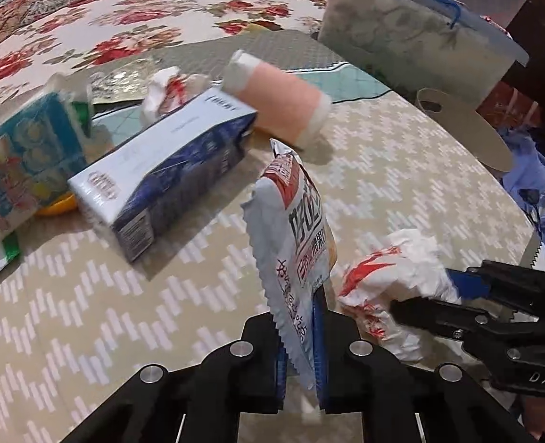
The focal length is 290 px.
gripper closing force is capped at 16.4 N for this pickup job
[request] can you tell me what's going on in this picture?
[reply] dark gripper fingers are at a red and white wrapper on a patterned surface, with several boxes, more packaging and a clear plastic bin further back.
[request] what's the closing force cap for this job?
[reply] the closing force is capped at 16.4 N.
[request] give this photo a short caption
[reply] a black gripper reaches over a patterned cloth scattered with boxes and crumpled wrappers.
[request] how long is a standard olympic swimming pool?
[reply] an olympic swimming pool is 50 metres long.
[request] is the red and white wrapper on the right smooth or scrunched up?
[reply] scrunched up
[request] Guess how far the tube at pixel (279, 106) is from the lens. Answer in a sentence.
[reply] Relative to the camera, the tube at pixel (279, 106) sits at a depth of 0.202 metres.
